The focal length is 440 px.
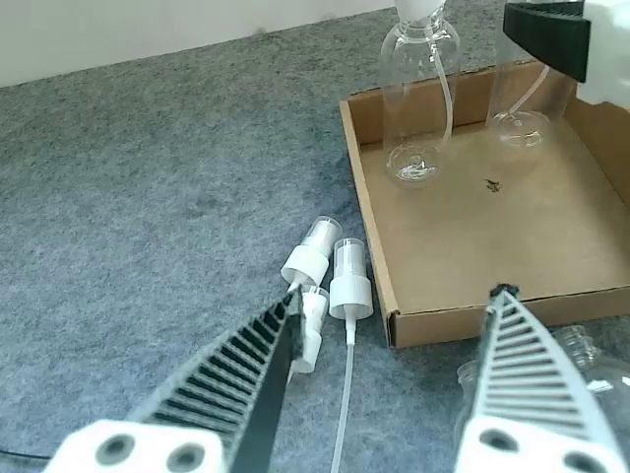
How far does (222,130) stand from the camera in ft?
1.134

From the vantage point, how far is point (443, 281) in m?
0.241

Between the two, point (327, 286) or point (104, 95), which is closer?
point (327, 286)

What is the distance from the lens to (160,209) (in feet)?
1.011

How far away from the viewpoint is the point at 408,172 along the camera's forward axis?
0.944 feet

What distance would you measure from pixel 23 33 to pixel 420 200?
387mm

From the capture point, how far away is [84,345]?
10.08 inches

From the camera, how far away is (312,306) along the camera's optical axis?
22.9 centimetres

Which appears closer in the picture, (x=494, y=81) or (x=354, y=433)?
(x=354, y=433)

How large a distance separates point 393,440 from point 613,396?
0.098 meters

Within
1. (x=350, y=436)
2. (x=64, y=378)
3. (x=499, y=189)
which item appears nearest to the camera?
(x=350, y=436)

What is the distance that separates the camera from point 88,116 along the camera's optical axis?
384 millimetres

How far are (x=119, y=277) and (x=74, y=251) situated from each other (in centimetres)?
4.5

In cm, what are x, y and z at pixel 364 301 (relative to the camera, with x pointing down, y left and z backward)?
(3.3, -2.5, -22.4)

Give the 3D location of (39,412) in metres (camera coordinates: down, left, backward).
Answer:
(0.094, 0.147, -0.237)

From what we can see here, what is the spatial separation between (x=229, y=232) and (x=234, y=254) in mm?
19

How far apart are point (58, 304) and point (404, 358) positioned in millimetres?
210

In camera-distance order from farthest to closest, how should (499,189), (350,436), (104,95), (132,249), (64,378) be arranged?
(104,95) → (132,249) → (499,189) → (64,378) → (350,436)

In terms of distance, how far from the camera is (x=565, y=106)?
0.281 meters

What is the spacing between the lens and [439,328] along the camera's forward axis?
0.676ft

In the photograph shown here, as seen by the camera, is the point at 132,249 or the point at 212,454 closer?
the point at 212,454

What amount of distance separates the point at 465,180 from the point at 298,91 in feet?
0.516

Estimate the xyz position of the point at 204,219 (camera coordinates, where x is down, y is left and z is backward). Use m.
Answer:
(-0.011, 0.074, -0.296)
